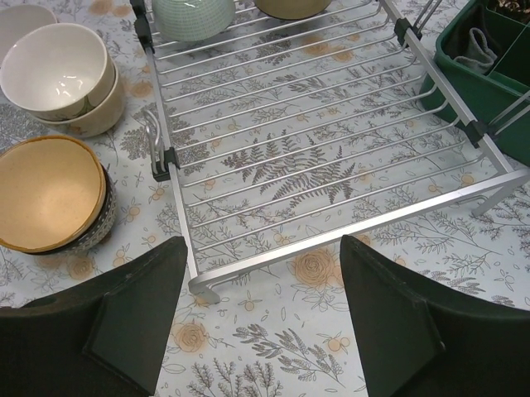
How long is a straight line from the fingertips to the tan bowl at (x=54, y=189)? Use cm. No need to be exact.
31 cm
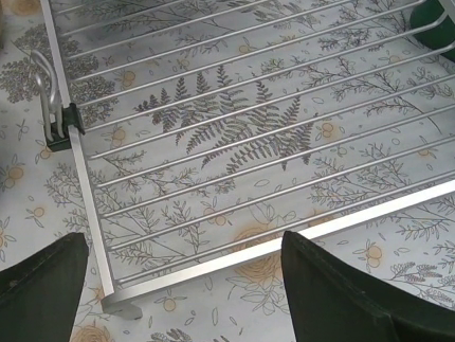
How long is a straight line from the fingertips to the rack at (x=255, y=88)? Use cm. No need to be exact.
25 cm
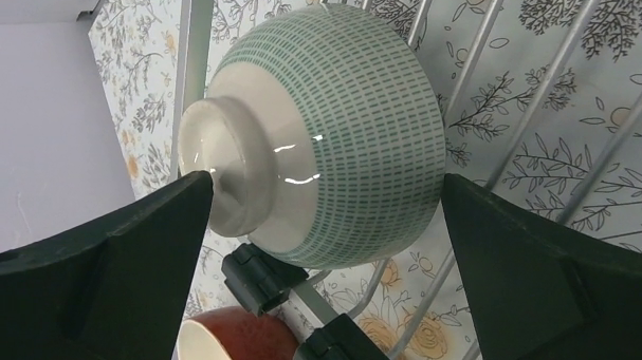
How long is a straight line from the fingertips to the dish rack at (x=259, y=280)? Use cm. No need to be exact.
7 cm
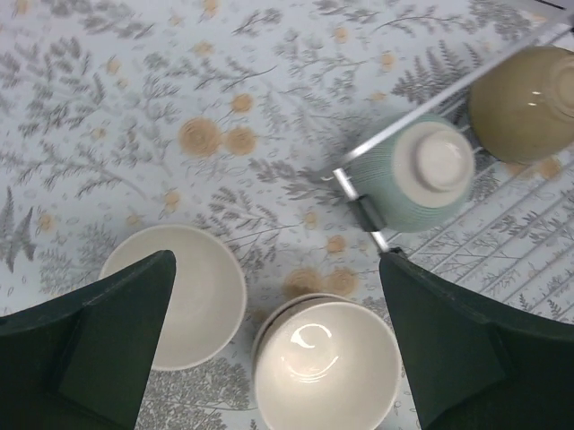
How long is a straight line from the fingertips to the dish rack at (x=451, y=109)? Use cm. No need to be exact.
34 cm
